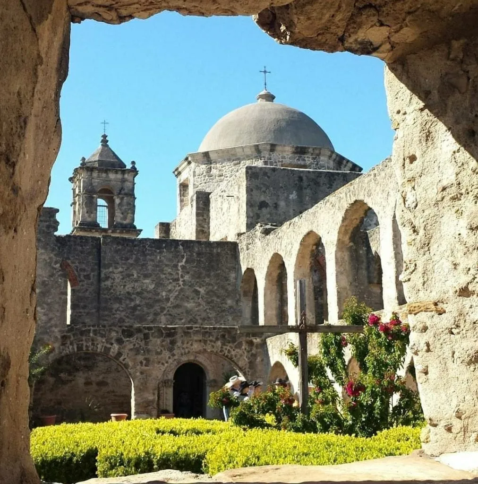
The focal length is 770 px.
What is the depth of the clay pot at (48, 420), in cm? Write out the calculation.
Edges: (41, 420), (56, 420)
Actual size ≈ 29.9 cm
Size in the image = 56 - 41 = 15 px
Distance = focal length × actual size / size in the image = 770 × 29.9 / 15 = 1534.9 cm
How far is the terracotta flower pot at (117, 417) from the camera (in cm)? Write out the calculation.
Edges: (110, 417), (127, 417)
Actual size ≈ 33.5 cm
Size in the image = 127 - 110 = 17 px
Distance = focal length × actual size / size in the image = 770 × 33.5 / 17 = 1517.4 cm
